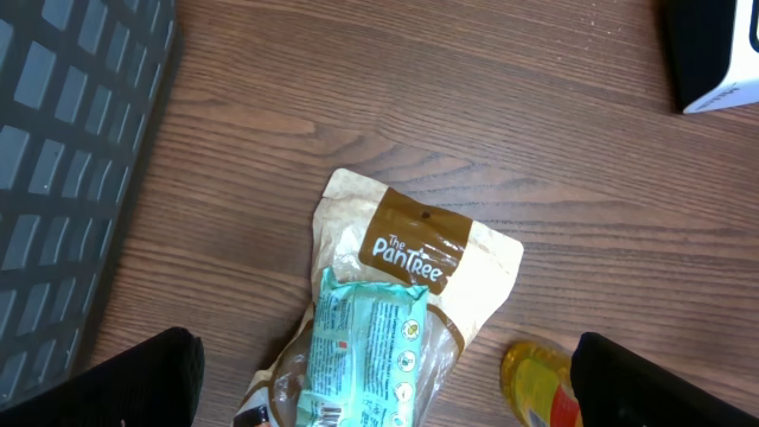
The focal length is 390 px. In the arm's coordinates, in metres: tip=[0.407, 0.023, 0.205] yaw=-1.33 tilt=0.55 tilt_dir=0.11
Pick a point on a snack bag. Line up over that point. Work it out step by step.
Snack bag: pixel (388, 239)
Where the gripper would land: (360, 288)
Offset right in the image ≈ 0.019 m
Offset up in the image ≈ 0.032 m
Image right, in the arm's axes = (cos(yaw), sin(yaw)) = (cos(-1.33), sin(-1.33)) = (0.238, -0.971)
Image up, in the arm's axes = (-sin(yaw), cos(yaw)) = (0.971, 0.238)
Move = offset right × image right + offset up × image up = 0.019 × (0.238, -0.971) + 0.032 × (0.971, 0.238) = (0.036, -0.011) m
Target = tip + move = (0.407, 0.023) + (0.036, -0.011) = (0.443, 0.012) m
Distance to move = √(0.036² + (-0.011)²) = 0.038 m
Lined up already (within 0.02 m)? 0.038 ≥ 0.02, so no
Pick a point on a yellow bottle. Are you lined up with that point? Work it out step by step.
Yellow bottle: pixel (536, 384)
Where the gripper would land: (360, 288)
Offset right in the image ≈ 0.117 m
Offset up in the image ≈ -0.063 m
Image right, in the arm's axes = (cos(yaw), sin(yaw)) = (cos(-1.33), sin(-1.33)) = (0.238, -0.971)
Image up, in the arm's axes = (-sin(yaw), cos(yaw)) = (0.971, 0.238)
Move = offset right × image right + offset up × image up = 0.117 × (0.238, -0.971) + (-0.063) × (0.971, 0.238) = (-0.033, -0.129) m
Target = tip + move = (0.407, 0.023) + (-0.033, -0.129) = (0.374, -0.106) m
Distance to move = √((-0.033)² + (-0.129)²) = 0.133 m
Lined up (within 0.02 m)? 0.133 ≥ 0.02, so no
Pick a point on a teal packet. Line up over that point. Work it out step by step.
Teal packet: pixel (364, 359)
Where the gripper would land: (360, 288)
Offset right in the image ≈ 0.004 m
Offset up in the image ≈ -0.044 m
Image right, in the arm's axes = (cos(yaw), sin(yaw)) = (cos(-1.33), sin(-1.33)) = (0.238, -0.971)
Image up, in the arm's axes = (-sin(yaw), cos(yaw)) = (0.971, 0.238)
Move = offset right × image right + offset up × image up = 0.004 × (0.238, -0.971) + (-0.044) × (0.971, 0.238) = (-0.042, -0.014) m
Target = tip + move = (0.407, 0.023) + (-0.042, -0.014) = (0.365, 0.009) m
Distance to move = √((-0.042)² + (-0.014)²) = 0.044 m
Lined up already (within 0.02 m)? 0.044 ≥ 0.02, so no
